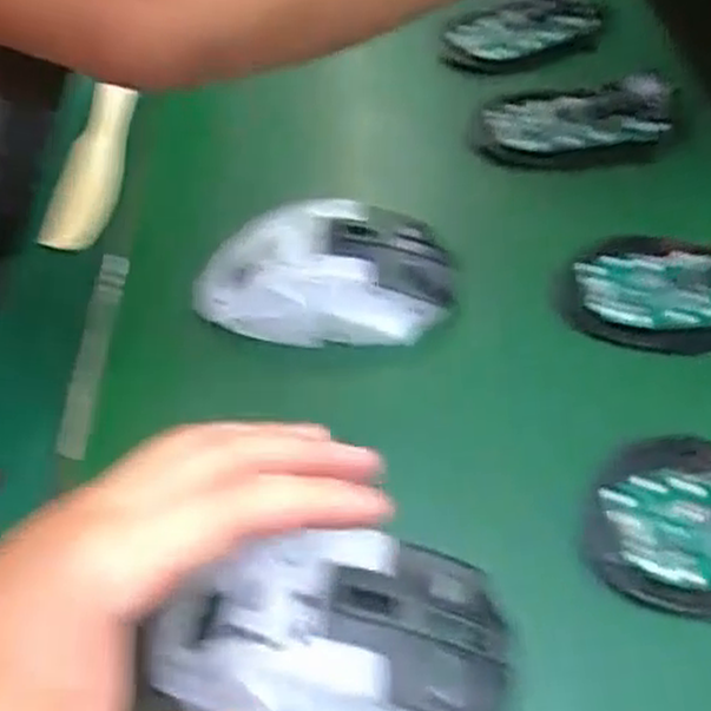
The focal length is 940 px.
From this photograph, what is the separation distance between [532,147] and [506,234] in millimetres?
52

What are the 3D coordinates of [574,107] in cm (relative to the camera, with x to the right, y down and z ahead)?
(12.3, -13.9, 51.7)

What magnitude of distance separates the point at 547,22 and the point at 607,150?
0.126m

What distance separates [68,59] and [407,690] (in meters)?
0.240

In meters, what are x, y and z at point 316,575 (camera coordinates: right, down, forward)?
(-0.013, 0.070, 0.306)

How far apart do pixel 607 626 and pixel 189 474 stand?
0.512ft

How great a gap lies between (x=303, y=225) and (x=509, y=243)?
0.126 meters

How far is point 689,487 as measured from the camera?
351 mm

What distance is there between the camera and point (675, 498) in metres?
0.349

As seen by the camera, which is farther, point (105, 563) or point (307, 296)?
point (307, 296)

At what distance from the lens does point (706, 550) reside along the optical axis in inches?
13.23

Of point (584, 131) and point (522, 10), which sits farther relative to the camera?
point (522, 10)

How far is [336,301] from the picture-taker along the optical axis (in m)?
0.409

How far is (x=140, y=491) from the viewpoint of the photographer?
26.9cm

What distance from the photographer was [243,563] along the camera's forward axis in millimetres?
312

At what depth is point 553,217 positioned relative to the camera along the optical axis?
0.492 m

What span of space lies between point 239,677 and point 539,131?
336mm

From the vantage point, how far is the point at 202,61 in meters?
0.318

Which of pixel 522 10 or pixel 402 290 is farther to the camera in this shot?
pixel 522 10

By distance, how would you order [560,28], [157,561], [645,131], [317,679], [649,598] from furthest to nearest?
[560,28] > [645,131] > [649,598] > [317,679] > [157,561]

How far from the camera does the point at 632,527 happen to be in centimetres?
34.3

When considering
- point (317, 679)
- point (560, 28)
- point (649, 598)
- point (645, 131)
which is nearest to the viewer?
point (317, 679)

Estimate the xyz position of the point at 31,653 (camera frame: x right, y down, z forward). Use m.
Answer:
(-0.082, 0.075, 0.242)
